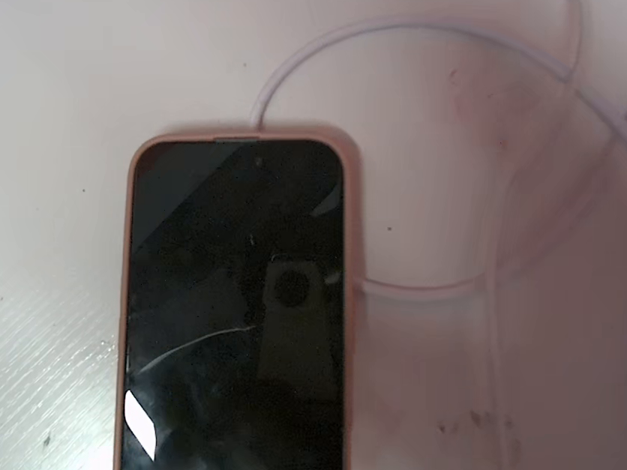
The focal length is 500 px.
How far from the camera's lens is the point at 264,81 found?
0.595ft

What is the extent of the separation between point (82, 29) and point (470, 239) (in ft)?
0.514

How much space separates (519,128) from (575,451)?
96mm

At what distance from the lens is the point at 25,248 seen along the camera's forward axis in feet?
0.549

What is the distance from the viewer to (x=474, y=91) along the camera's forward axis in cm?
18.8

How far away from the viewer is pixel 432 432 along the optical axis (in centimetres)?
17.4

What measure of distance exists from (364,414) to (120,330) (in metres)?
0.084

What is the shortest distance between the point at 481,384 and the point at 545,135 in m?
0.079

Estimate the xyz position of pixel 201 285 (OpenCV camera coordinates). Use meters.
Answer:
(-0.037, 0.015, 0.161)

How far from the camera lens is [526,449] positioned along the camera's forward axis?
17.6 cm

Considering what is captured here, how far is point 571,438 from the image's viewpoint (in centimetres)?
17.8

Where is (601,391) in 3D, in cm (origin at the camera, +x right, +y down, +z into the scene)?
(8.5, 4.5, 18.0)

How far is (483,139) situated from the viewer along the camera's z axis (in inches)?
7.34

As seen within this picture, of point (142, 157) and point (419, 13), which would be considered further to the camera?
point (419, 13)

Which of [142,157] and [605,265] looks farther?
[605,265]

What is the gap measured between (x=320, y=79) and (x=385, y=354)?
3.56 inches

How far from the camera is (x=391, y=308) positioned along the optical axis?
0.177 meters

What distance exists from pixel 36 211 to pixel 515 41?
0.583 feet

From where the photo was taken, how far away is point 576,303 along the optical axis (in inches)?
7.20

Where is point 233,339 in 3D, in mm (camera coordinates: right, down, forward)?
(-26, 31, 160)

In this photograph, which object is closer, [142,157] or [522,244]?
[142,157]
